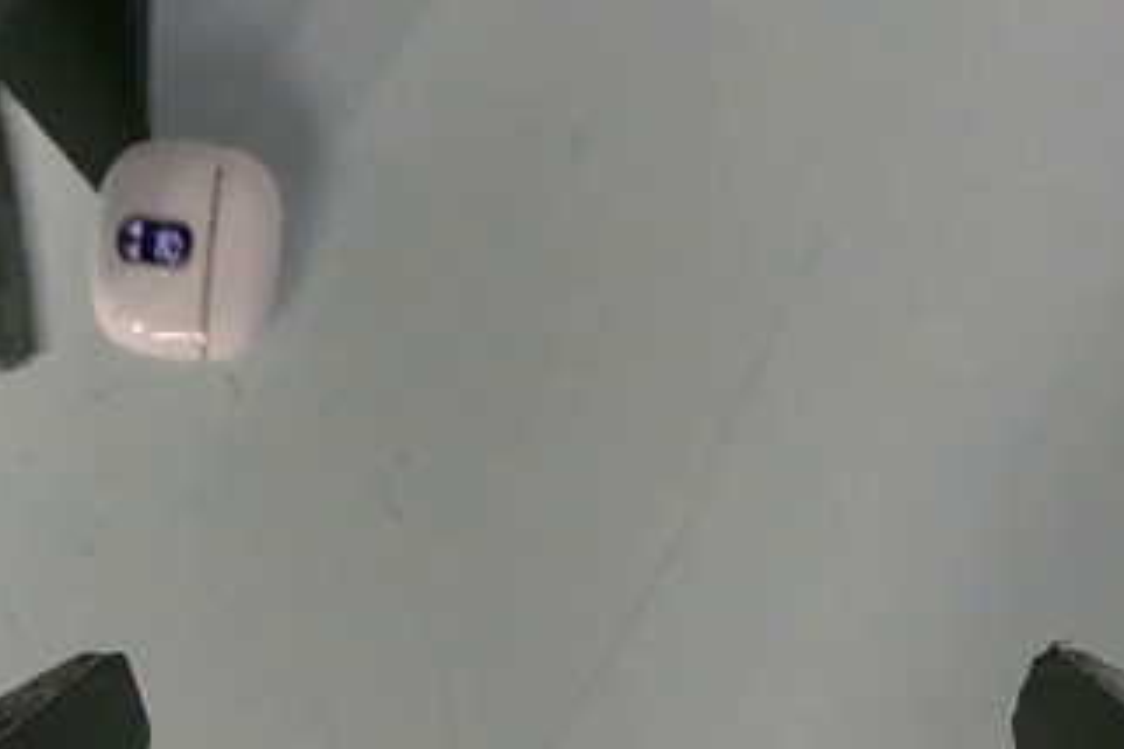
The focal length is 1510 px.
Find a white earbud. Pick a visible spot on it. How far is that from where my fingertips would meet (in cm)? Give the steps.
Where the fingertips would meet: at (578, 680), depth ≈ 14.9 cm
White earbud: at (183, 274), depth ≈ 37.3 cm
Forward = object depth − fingertip depth = 37.3 − 14.9 = 22.4 cm
Right of the fingertips ≈ -9.8 cm
Down from the fingertips ≈ -7.5 cm
Distance = √(forward² + right² + down²) = √(22.4² + (-9.8)² + (-7.5)²) = 25.6 cm
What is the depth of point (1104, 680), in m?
0.13
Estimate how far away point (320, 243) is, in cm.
39.0
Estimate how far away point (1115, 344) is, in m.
0.35
